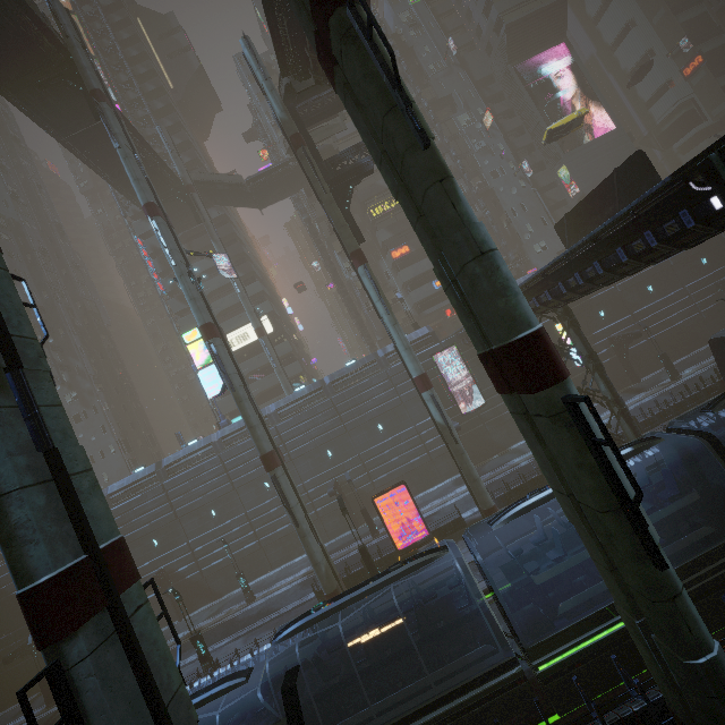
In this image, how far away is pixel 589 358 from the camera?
71.8ft

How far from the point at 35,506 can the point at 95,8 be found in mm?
77017

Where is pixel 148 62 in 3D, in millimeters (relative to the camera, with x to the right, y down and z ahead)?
(-30189, -42361, 51250)

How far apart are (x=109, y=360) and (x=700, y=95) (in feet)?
336

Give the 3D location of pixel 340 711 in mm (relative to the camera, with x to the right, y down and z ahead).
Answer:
(-721, 11411, 11836)

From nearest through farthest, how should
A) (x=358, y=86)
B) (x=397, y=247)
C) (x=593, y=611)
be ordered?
(x=358, y=86)
(x=593, y=611)
(x=397, y=247)

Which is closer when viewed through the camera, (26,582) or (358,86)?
(26,582)

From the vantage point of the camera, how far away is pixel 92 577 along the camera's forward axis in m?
7.52

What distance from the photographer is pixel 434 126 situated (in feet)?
161

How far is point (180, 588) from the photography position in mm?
33688

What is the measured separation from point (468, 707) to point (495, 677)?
1113mm

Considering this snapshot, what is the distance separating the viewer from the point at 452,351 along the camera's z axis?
35375mm

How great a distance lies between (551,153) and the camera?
5028cm

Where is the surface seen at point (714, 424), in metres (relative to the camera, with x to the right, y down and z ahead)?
(19.89, 3.49, 20.50)

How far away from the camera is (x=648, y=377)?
34312 millimetres

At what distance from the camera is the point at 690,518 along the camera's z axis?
13.1 m

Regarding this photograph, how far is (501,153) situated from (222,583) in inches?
2405

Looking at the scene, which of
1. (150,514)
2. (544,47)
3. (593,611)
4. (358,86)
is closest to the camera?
(358,86)

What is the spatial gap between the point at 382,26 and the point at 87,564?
67.5 meters

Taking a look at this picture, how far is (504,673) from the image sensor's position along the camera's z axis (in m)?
10.3

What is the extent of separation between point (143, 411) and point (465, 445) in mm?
50961

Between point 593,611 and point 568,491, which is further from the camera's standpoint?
point 593,611

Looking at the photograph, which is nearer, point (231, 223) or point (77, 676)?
point (77, 676)
